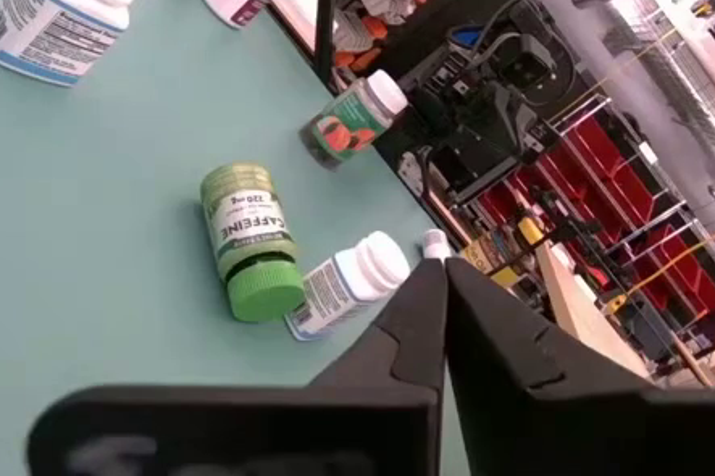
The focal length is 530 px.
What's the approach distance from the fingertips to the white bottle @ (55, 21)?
Estimated 19.6 cm.
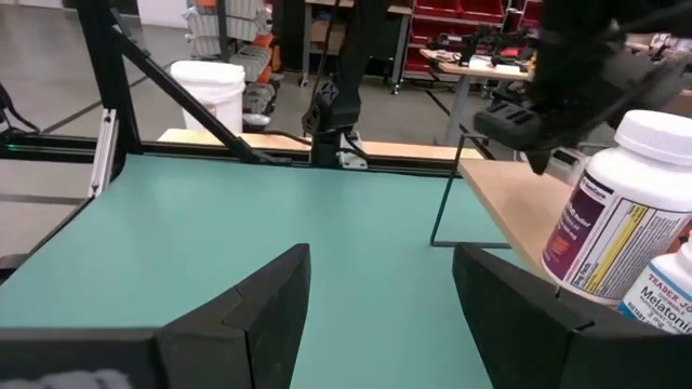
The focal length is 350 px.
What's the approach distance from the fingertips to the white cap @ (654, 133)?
Estimated 10.8 cm.
